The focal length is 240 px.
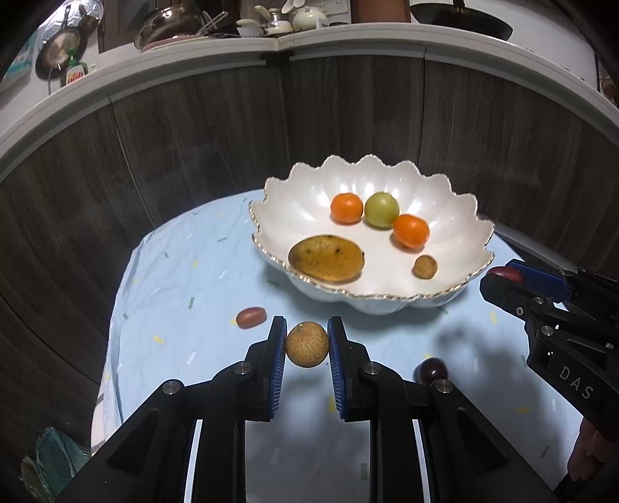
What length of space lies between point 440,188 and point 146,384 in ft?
1.43

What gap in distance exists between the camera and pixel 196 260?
29.8 centimetres

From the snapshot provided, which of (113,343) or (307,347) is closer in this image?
(307,347)

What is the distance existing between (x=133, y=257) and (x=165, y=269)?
0.09 meters

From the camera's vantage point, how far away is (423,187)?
316 millimetres

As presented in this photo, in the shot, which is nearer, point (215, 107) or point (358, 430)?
point (358, 430)

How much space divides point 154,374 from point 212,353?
0.07 m

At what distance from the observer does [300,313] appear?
23.4 centimetres

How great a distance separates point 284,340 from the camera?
0.358 ft

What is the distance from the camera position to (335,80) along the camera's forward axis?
17.04 inches

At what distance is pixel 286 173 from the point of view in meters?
0.70

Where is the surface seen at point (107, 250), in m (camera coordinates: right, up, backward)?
(-0.400, 0.026, -0.355)

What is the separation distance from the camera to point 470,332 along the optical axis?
0.19m

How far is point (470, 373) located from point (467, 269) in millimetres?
104

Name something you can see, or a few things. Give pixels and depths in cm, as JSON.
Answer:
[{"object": "dark wood-panelled counter", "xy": [194, 128], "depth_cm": 40.7}, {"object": "blue cloth", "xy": [174, 294], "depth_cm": 25.6}, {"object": "red oblong fruit", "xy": [252, 317], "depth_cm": 22.1}, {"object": "white scalloped bowl", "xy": [294, 194], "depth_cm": 32.6}, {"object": "mango", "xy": [327, 258], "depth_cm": 21.7}, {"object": "dark round fruit", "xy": [430, 370], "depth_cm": 15.6}]

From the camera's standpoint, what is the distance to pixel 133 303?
0.24 m

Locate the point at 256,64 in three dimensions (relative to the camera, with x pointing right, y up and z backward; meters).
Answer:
(-0.124, 0.496, -0.428)

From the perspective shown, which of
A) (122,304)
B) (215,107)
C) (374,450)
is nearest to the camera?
(374,450)
